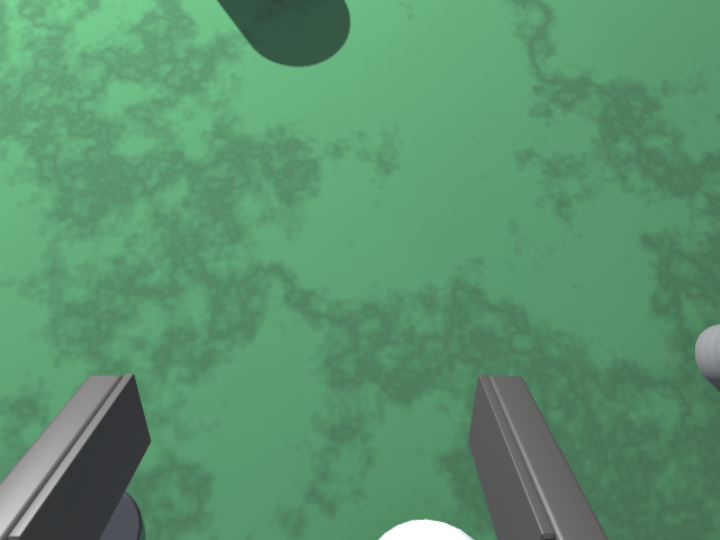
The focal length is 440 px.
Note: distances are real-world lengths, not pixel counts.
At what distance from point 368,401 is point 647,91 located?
0.163 m

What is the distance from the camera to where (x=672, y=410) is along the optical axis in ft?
0.487

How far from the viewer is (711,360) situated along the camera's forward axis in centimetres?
14.6

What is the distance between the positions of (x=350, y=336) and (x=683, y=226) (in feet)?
0.424

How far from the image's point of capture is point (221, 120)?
0.168 meters

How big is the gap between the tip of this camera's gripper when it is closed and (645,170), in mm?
153

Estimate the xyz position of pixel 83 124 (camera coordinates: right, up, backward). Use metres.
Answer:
(-0.103, 0.055, -0.166)

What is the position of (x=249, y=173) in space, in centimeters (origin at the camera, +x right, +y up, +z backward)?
(-4.1, 3.5, -16.4)

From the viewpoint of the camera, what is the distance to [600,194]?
166 mm

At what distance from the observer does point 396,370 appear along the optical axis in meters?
0.149

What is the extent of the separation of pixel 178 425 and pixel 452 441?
0.291 feet

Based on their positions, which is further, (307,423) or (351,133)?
(351,133)

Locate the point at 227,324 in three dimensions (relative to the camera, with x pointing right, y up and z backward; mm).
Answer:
(-45, -18, -150)

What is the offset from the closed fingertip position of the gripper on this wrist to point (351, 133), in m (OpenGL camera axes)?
(0.009, 0.085, -0.063)

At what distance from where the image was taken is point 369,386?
147mm

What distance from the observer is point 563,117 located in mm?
173

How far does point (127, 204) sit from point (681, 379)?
7.95 inches

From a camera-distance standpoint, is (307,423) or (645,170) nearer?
(307,423)

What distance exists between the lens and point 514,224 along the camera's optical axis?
0.162 meters

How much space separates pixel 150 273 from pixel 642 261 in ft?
0.574

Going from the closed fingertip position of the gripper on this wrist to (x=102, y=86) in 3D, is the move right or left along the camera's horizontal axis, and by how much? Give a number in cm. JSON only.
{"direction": "left", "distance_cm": 8.6}

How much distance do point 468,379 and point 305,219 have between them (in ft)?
0.260

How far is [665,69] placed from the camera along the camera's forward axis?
0.590ft
